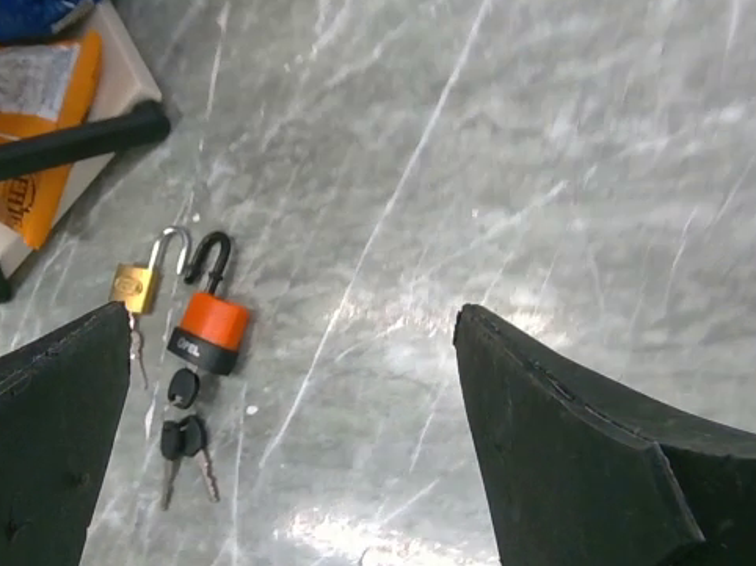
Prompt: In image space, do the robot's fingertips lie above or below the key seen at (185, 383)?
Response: In the frame, the robot's fingertips are above the key seen at (185, 383).

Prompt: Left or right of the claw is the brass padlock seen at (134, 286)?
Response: The brass padlock seen at (134, 286)? left.

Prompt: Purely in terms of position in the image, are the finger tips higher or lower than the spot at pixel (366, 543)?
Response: The finger tips are higher in the image.

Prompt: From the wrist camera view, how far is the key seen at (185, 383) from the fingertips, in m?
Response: I'd put it at 0.250 m.

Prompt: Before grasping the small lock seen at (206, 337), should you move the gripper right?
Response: no

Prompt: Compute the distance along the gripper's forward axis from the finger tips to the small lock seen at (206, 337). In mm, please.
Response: Looks like 110 mm.

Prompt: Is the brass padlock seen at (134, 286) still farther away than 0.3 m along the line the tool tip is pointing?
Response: no

